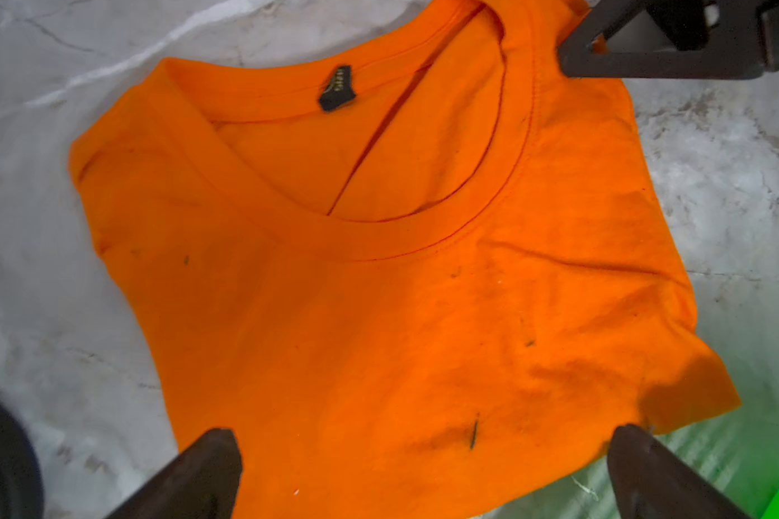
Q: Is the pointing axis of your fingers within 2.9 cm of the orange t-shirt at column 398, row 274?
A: yes
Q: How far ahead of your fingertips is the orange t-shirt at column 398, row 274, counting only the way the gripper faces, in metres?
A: 0.082 m from the fingertips.
